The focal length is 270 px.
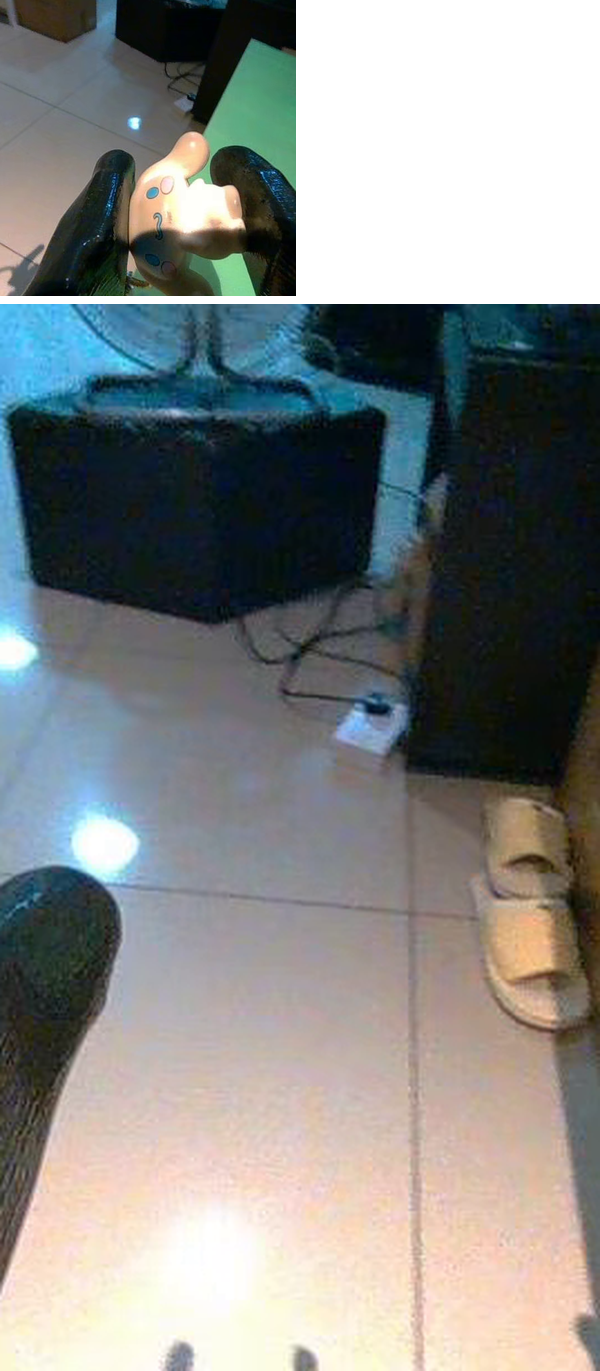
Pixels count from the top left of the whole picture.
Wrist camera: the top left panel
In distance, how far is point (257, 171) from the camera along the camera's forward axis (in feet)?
0.23

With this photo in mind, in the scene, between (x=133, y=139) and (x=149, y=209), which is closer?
(x=149, y=209)

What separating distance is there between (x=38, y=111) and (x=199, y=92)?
0.62 meters

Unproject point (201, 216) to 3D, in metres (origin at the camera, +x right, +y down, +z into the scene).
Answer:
(0.014, 0.019, 0.073)

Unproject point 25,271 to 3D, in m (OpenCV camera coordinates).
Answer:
(-0.309, 0.311, 0.690)

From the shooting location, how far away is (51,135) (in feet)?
3.21

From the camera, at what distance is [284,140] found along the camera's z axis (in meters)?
0.30

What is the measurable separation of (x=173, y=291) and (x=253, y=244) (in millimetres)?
32

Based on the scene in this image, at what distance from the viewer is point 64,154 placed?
3.056ft

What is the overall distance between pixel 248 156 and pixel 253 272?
32 mm

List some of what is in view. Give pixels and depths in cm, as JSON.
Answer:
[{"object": "cream cartoon-dog charm", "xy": [180, 206], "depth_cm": 7.5}]

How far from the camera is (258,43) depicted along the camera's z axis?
48.1 cm

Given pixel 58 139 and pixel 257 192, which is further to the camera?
pixel 58 139

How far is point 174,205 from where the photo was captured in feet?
0.25

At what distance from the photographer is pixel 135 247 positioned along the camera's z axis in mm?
78

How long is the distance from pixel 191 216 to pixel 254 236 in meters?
0.02

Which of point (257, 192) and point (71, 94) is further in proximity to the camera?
point (71, 94)

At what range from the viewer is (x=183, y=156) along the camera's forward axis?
8.7cm
